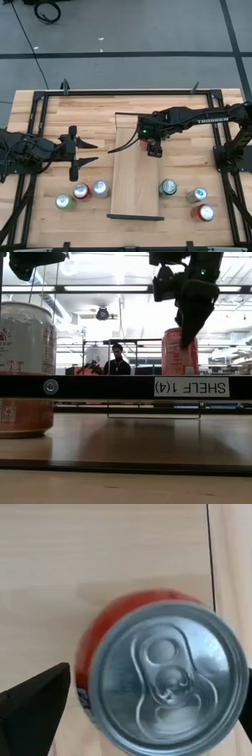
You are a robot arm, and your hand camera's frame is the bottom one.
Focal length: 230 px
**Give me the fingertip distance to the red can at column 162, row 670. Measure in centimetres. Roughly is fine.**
approx 3 cm

